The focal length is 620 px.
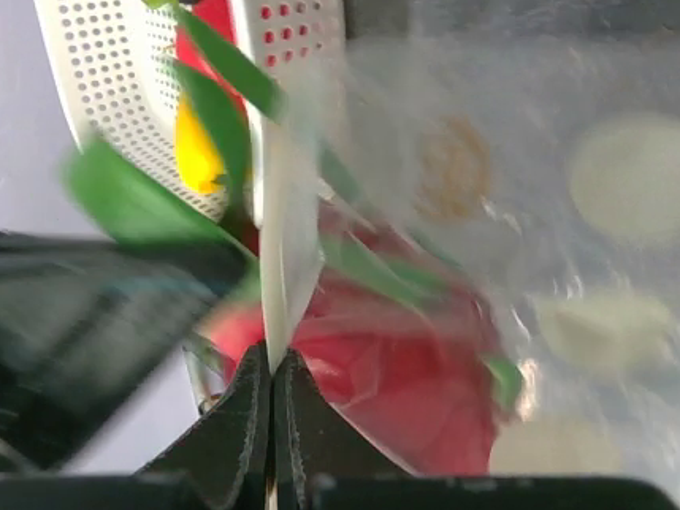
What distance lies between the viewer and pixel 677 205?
0.254 metres

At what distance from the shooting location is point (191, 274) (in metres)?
0.162

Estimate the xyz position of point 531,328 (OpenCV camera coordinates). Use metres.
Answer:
(0.088, 0.034, 0.292)

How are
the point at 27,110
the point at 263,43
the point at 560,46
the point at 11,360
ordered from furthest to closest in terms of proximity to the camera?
the point at 27,110
the point at 263,43
the point at 560,46
the point at 11,360

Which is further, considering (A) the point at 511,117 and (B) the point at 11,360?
(A) the point at 511,117

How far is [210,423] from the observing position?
92 mm

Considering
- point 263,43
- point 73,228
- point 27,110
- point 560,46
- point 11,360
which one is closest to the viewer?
point 11,360

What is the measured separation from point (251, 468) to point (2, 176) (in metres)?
0.654

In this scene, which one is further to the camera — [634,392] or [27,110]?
[27,110]

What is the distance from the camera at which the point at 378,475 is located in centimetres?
7.5

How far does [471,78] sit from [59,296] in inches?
8.42

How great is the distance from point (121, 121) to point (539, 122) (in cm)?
43.3

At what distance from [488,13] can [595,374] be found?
0.171 meters

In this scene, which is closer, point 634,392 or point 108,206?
point 108,206

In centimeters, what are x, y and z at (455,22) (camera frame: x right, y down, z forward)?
(5.5, -11.2, 30.6)

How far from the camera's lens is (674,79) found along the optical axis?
0.240 metres

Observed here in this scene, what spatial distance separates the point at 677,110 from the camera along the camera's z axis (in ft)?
0.797

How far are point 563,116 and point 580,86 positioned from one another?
0.045ft

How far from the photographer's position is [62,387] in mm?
164

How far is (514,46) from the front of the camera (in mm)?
285

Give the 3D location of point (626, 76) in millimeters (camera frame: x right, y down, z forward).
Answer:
(111, -69, 253)

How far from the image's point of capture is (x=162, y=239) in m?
0.167
